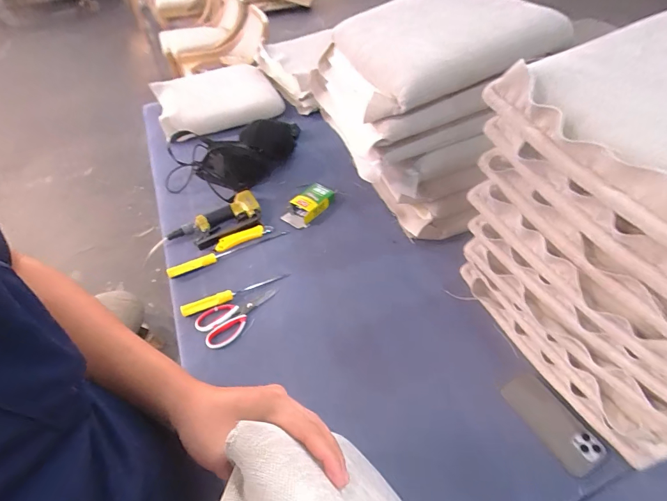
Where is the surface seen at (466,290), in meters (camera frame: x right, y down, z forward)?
(0.308, 0.093, 0.835)

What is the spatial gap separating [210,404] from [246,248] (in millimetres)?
642

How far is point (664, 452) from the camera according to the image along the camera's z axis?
52.0 cm

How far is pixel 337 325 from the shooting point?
834mm

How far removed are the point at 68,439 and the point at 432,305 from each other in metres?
0.709

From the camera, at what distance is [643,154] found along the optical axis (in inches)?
14.74

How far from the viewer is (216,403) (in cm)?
34.2

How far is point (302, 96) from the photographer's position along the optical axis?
1.380 metres

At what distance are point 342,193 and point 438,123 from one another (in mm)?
403

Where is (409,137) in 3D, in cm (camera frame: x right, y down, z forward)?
(16.1, -24.0, 76.4)

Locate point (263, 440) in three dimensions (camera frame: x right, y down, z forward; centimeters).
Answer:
(-5.5, 14.8, 28.1)

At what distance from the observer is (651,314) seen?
0.429 meters

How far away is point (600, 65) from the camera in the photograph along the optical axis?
1.583ft

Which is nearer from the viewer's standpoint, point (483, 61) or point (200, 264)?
point (483, 61)

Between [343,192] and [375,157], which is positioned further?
[343,192]

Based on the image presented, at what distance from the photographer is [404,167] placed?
2.881ft

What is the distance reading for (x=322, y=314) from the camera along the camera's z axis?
85.0 cm

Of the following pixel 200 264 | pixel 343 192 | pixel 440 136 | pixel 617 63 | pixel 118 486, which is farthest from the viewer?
pixel 343 192

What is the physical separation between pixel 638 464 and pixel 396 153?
69.9 centimetres

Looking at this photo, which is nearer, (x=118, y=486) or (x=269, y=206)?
(x=118, y=486)

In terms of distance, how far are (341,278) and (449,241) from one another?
0.303 m

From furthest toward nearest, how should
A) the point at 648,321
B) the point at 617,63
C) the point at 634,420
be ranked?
the point at 634,420 > the point at 617,63 > the point at 648,321

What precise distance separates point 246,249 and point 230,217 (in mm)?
157
